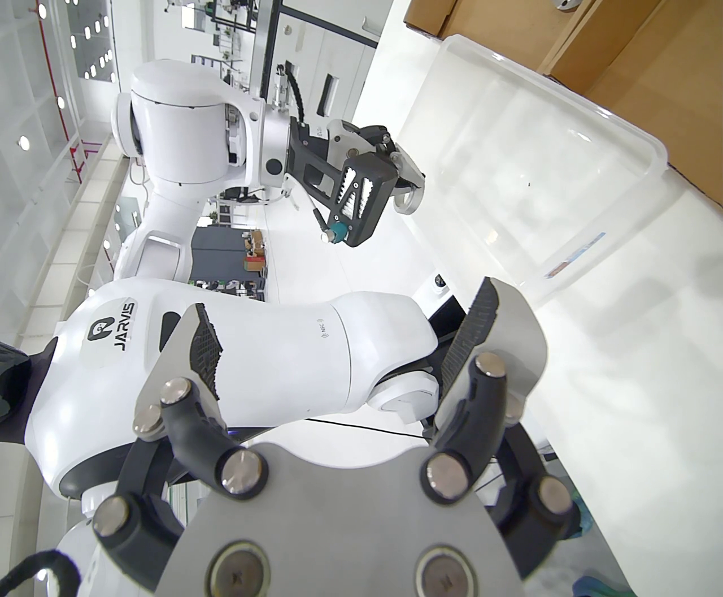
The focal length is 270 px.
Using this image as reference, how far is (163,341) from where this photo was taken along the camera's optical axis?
348 mm

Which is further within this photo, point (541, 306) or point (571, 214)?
point (541, 306)

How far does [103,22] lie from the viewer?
356.5 cm

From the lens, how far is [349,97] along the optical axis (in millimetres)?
867

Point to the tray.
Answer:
(649, 147)

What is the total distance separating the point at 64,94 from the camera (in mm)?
3903

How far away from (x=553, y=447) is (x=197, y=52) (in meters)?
5.898

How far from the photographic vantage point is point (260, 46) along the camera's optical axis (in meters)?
0.800

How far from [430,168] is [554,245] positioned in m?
0.262

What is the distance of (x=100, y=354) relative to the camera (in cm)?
31.2

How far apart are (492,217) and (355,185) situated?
0.877 feet

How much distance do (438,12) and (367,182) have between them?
46.1 cm

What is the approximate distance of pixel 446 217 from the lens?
45.0 cm

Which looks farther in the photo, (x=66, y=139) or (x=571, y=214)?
(x=66, y=139)

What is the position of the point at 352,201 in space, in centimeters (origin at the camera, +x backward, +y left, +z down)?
(-21.0, -0.4, -6.8)

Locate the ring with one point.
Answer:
[408, 200]

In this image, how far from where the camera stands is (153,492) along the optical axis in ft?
0.212

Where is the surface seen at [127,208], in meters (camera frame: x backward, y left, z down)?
(-4.857, 3.999, -1.479)

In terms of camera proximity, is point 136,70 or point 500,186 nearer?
point 136,70
